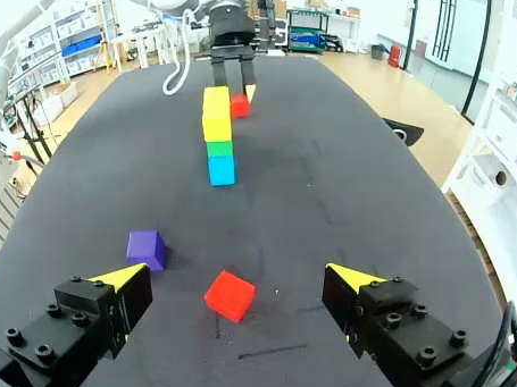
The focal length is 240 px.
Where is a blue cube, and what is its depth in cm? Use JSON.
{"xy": [222, 174], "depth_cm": 29.1}
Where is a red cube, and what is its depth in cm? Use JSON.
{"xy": [230, 296], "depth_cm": 17.2}
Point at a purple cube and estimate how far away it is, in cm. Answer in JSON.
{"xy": [146, 247], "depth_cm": 20.2}
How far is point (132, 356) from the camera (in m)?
0.15
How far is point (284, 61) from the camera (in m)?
0.68
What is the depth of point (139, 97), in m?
0.52
